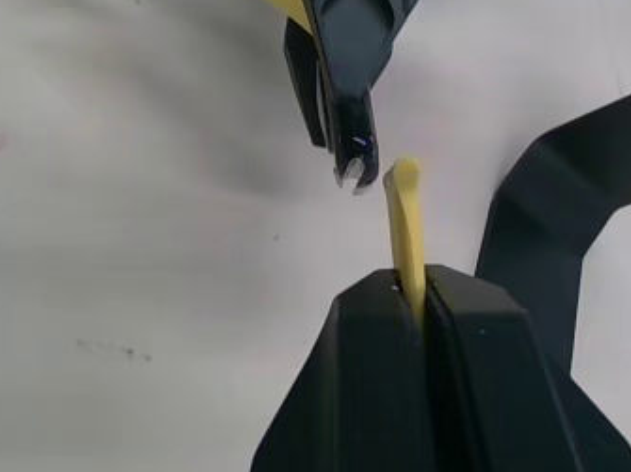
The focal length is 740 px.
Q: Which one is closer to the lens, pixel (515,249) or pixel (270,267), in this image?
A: Pixel (270,267)
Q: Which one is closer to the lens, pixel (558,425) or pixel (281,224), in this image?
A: Pixel (558,425)
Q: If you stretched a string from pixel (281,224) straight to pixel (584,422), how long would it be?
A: Around 15.4cm
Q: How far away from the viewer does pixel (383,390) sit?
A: Around 6.8cm
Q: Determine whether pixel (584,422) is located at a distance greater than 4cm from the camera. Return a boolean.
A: True
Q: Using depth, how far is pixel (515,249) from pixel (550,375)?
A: Around 20.9cm
